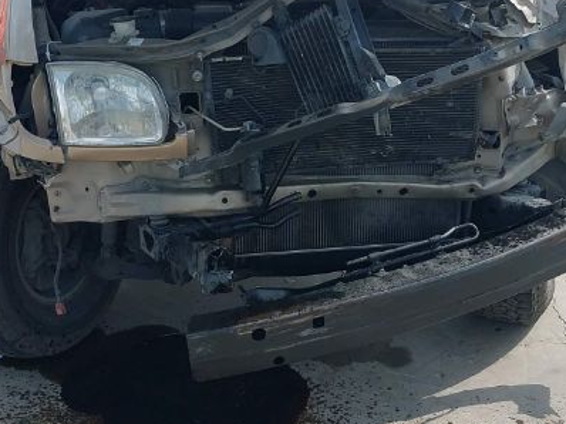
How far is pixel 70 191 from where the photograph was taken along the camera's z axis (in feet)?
9.47

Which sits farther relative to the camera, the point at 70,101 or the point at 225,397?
the point at 225,397

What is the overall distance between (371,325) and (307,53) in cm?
86

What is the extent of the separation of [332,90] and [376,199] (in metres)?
0.41

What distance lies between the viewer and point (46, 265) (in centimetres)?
348

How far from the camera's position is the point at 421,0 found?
3086 mm

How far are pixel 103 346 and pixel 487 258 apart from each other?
65.7 inches

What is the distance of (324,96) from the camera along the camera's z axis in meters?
2.87

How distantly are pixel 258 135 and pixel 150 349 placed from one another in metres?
1.25

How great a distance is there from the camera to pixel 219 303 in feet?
13.3

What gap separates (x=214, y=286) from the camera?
288 cm

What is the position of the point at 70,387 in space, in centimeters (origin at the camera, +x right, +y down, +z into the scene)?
(-78, 64, 346)

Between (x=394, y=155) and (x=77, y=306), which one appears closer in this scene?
(x=394, y=155)

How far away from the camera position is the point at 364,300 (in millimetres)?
2639

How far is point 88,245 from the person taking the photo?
3.50m

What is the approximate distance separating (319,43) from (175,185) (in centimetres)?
62

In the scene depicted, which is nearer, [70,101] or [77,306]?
[70,101]

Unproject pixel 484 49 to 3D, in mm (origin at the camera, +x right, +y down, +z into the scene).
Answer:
(643, -521, 2984)

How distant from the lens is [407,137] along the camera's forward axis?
302 centimetres

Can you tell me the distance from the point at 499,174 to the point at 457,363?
0.86 m

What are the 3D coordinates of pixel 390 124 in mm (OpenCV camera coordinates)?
(330, -269, 2876)
